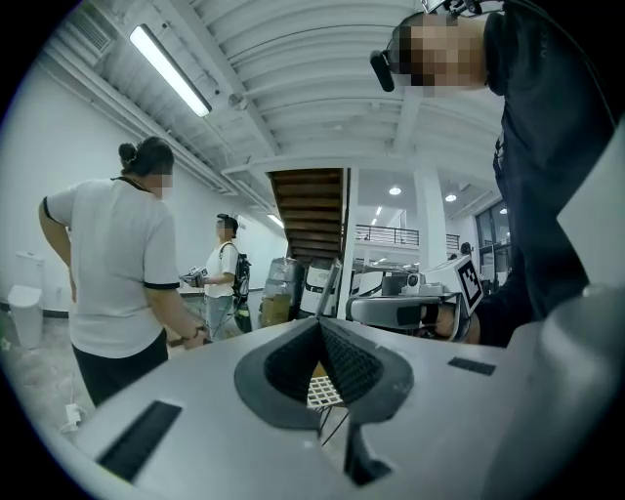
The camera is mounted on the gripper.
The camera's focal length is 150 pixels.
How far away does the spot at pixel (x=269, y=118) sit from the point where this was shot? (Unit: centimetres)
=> 144.1 centimetres.
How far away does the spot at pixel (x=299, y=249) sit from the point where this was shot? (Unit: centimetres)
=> 364.1 centimetres.
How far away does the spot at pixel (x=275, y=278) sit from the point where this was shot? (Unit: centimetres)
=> 254.7 centimetres.
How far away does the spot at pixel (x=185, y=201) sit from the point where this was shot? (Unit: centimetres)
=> 200.2 centimetres.
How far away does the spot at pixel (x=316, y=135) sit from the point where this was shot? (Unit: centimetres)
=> 166.9 centimetres.
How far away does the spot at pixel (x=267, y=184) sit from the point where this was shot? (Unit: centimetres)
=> 256.3 centimetres.
